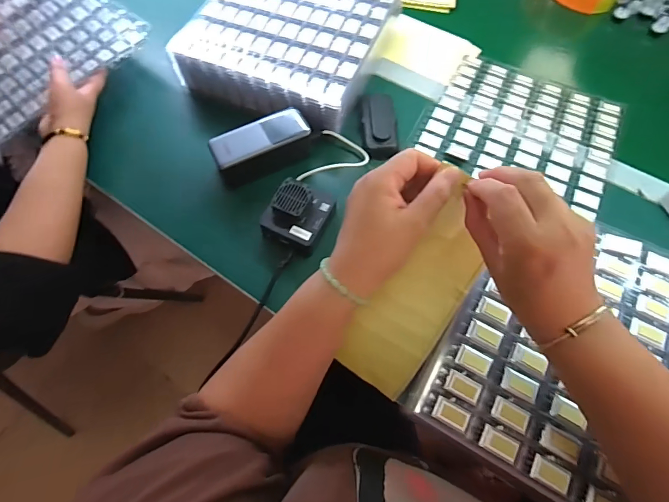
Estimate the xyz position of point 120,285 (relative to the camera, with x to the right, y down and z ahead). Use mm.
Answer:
(-462, 73, 798)

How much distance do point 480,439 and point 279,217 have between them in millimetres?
304

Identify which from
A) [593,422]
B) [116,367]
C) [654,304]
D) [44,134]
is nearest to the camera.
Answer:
[593,422]

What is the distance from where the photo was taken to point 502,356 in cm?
36.2

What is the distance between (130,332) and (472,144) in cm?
105.9

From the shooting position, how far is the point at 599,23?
0.672m

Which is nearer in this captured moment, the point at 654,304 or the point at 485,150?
the point at 654,304

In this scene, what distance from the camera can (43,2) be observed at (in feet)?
1.882

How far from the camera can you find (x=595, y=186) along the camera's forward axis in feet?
1.660

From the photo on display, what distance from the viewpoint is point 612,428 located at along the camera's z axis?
0.900 ft

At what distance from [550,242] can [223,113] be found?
49.2cm

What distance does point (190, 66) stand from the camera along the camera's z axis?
0.524 meters

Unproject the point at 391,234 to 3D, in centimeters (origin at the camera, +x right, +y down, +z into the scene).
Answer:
(4.3, -1.4, 29.5)

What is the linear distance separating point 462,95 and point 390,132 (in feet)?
0.465

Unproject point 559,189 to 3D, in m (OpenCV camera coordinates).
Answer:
(0.296, -0.082, 0.510)

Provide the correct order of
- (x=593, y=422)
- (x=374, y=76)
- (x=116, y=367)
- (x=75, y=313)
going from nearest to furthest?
(x=593, y=422) → (x=374, y=76) → (x=75, y=313) → (x=116, y=367)

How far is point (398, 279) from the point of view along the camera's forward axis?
1.237 feet

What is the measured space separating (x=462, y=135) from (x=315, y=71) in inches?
8.89

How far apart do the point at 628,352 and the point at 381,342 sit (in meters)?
0.202

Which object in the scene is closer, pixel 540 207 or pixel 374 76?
pixel 540 207

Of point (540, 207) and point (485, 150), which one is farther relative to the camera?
point (485, 150)

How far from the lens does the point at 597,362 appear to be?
271mm

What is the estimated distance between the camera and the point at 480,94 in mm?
571
